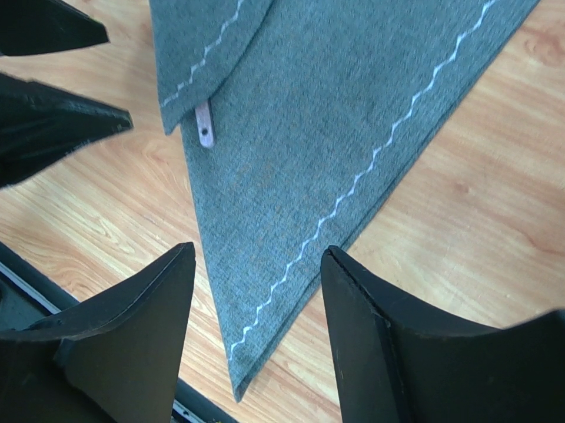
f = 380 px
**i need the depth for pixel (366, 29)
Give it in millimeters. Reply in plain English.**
The distance from the camera to pixel (366, 29) is 274 millimeters.

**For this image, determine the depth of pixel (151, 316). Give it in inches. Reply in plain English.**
The camera is separated from pixel (151, 316) by 3.6 inches.

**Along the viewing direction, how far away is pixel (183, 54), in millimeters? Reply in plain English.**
Pixel (183, 54) is at a depth of 310 millimeters.

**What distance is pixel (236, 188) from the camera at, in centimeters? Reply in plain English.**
From the viewpoint of this photo, pixel (236, 188) is 31.2 centimeters away.

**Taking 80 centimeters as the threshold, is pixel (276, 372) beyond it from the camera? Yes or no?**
No

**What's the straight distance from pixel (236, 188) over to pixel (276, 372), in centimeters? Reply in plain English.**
Pixel (236, 188) and pixel (276, 372) are 15.7 centimeters apart.

